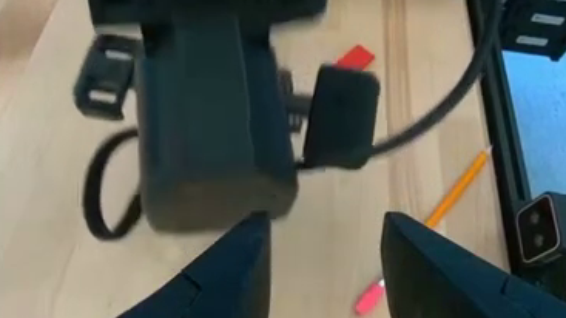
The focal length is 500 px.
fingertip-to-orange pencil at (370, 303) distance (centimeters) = 27.0
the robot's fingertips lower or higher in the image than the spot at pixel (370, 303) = higher
